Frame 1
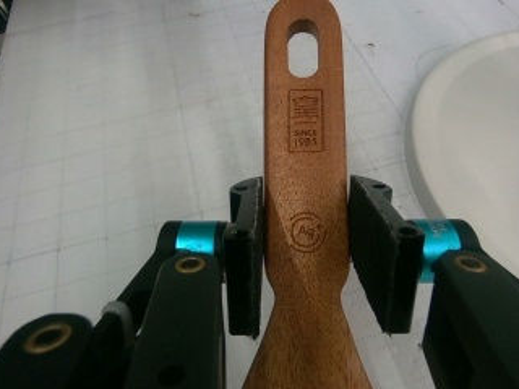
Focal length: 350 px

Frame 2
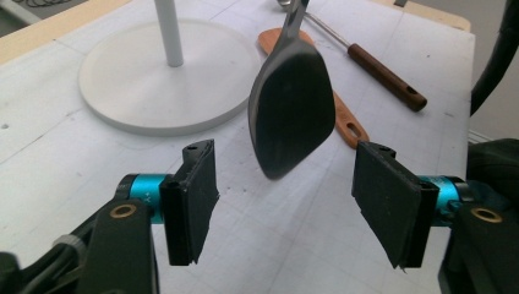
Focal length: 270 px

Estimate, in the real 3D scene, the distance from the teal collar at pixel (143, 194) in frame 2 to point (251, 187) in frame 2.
approximately 16.1cm

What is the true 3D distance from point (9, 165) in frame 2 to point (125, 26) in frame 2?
approximately 23.6cm

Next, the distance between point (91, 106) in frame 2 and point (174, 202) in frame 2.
approximately 25.1cm

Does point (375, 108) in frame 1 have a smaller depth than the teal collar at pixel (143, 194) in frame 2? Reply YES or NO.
NO

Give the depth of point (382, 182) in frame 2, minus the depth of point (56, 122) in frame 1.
-13.1cm

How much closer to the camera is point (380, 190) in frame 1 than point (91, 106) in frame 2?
18.1cm

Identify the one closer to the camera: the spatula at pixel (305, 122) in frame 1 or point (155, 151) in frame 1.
the spatula at pixel (305, 122) in frame 1

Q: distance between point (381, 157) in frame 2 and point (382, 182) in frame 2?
approximately 0.9cm

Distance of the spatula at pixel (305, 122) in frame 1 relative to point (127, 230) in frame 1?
approximately 12.3cm

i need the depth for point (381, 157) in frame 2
approximately 9.4cm

